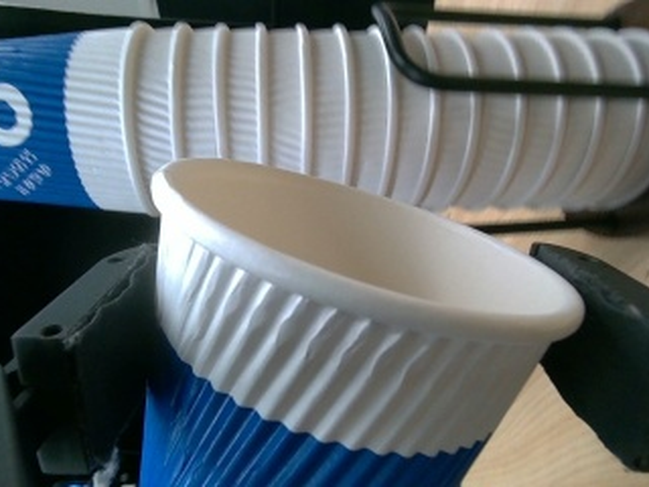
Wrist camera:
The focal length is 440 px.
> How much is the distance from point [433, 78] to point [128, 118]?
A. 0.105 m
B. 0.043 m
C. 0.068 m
A
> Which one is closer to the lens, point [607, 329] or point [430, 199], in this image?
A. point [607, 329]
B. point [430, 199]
A
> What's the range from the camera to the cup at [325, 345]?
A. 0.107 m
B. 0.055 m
B
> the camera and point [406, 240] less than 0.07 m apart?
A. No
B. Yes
A
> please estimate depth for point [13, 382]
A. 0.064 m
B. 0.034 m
A
